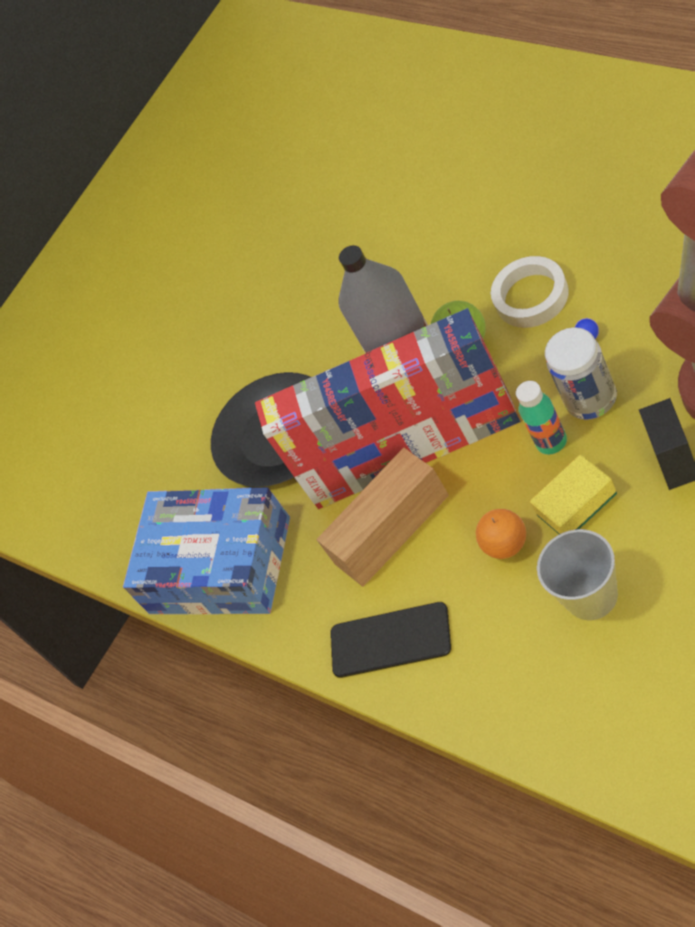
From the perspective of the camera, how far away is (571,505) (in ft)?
6.767

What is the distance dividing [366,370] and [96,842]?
48.43 inches

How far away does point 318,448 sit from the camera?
84.16 inches

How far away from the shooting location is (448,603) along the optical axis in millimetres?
2095

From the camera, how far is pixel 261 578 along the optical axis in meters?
2.159

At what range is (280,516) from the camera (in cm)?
222.1

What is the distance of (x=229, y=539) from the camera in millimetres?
2163

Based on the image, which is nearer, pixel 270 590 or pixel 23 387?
pixel 270 590

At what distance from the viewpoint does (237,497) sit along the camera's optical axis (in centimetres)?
219.5

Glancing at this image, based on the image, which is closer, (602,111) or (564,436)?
(564,436)

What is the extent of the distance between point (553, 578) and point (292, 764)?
99.8 cm

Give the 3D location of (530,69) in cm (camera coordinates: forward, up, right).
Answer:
(253.1, 59.3, 27.6)

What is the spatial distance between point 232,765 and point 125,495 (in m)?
0.730

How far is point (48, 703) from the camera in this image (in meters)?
1.844

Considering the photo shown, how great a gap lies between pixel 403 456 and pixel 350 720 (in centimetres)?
85.5

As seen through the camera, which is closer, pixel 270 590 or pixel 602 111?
pixel 270 590

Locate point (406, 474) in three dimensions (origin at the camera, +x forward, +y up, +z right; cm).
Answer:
(213.3, -1.4, 7.5)
